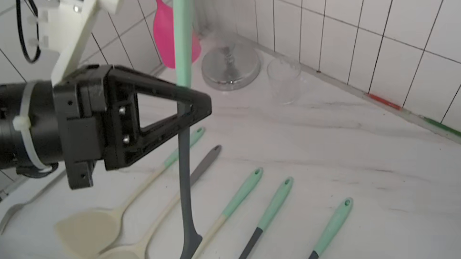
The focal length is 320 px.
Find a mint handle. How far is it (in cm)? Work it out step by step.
Location: (337, 219)
Opposite edges: (316, 253), (351, 198)
Apparent size = √((351 − 316)² + (253 − 198)²) = 65 px
Actual size ≈ 10.9 cm
Distance from the camera = focal length × actual size ÷ apparent size = 320 × 10.9 ÷ 65 = 53.7 cm
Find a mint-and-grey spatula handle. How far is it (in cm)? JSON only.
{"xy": [284, 189], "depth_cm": 58.3}
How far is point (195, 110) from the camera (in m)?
0.259
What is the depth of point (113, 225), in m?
0.569
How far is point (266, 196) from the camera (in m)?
0.585
